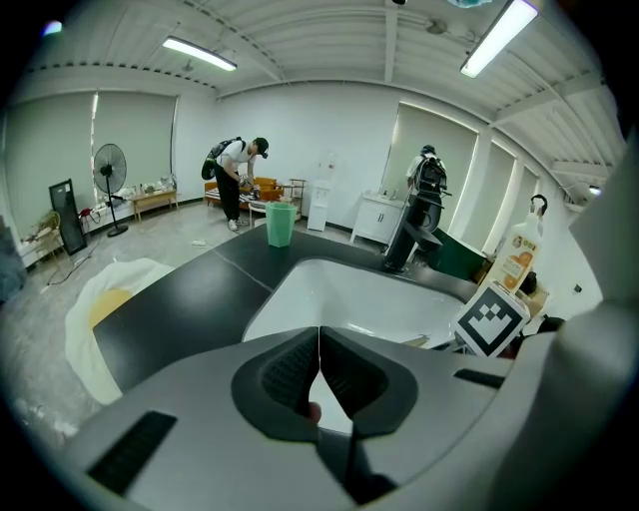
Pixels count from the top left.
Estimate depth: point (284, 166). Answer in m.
2.865 meters
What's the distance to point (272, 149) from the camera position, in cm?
277.3 centimeters
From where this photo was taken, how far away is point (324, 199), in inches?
98.2 inches
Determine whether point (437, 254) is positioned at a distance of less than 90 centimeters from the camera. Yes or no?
No
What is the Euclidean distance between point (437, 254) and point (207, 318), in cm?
292.3 centimeters
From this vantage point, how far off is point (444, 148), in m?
1.918 meters
